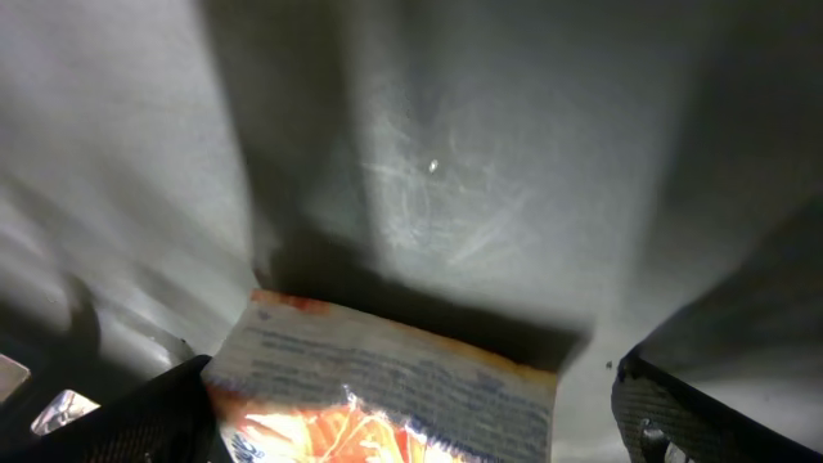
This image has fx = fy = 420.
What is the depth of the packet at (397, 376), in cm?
8.8
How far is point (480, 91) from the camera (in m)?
0.062
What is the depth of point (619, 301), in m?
0.081
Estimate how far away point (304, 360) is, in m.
0.085
